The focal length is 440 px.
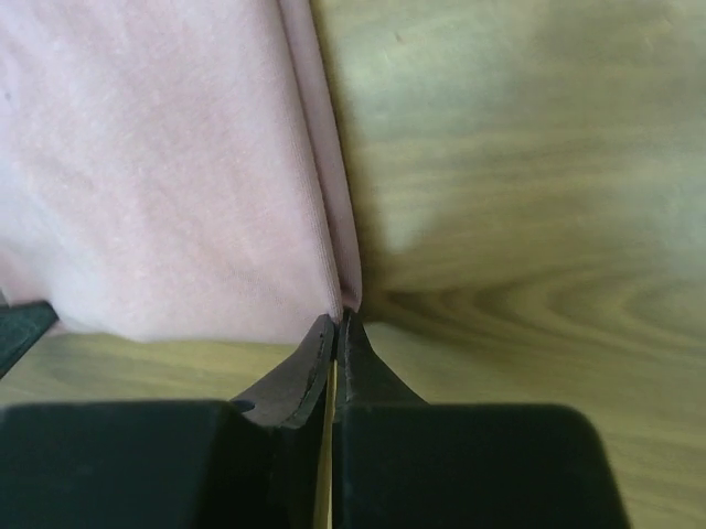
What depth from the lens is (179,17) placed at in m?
0.135

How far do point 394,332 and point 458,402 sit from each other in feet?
0.109

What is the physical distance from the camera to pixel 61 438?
0.106 feet

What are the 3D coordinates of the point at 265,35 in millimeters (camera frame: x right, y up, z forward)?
(-26, 66, 124)

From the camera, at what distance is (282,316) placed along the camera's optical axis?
0.547ft

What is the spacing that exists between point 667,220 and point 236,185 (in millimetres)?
127

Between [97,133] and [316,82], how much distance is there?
0.105m

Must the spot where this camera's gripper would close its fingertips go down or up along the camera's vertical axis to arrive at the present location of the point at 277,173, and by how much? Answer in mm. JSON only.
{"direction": "up", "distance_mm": 49}

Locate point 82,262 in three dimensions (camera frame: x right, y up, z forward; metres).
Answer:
(-0.139, 0.002, 0.220)

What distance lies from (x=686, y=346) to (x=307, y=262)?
0.110 meters

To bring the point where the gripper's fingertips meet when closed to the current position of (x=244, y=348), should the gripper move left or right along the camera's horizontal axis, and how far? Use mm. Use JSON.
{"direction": "left", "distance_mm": 44}

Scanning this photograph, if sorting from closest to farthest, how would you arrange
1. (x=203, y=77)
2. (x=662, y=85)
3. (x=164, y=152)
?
(x=662, y=85), (x=203, y=77), (x=164, y=152)

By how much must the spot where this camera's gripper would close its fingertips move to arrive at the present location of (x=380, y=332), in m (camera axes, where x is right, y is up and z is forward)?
(0.014, -0.004, 0.006)

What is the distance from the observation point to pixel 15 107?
0.633 feet

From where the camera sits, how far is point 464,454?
31 millimetres

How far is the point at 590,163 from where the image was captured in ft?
0.343

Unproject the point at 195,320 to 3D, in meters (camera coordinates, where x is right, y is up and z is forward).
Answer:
(-0.071, -0.023, 0.194)

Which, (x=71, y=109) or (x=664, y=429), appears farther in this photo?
(x=71, y=109)

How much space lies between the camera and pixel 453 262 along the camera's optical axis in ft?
0.432

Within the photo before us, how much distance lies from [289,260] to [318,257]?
1.4 centimetres

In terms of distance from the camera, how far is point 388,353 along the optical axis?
0.157m

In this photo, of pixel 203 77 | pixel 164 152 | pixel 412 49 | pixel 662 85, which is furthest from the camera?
pixel 164 152

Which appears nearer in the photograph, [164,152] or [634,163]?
[634,163]

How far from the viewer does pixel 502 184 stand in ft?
0.380

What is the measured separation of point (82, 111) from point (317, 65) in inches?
4.38

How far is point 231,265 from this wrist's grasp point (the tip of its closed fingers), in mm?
51

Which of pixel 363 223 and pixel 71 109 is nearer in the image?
pixel 363 223
